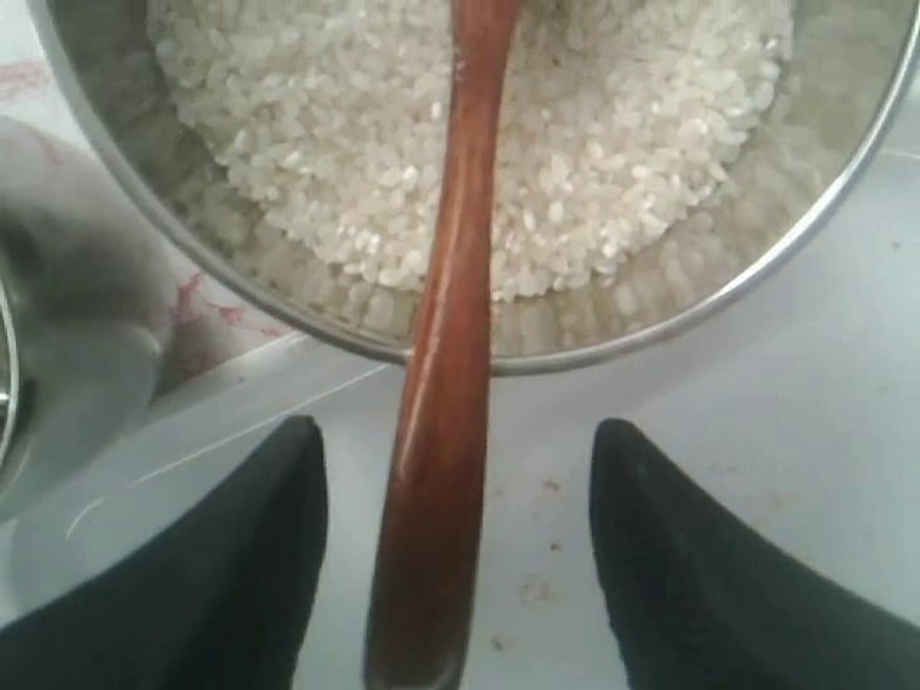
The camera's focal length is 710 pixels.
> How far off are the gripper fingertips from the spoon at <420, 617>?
About 2.6 cm.
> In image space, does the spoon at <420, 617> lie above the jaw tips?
No.
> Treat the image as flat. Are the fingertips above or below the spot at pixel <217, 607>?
Above.
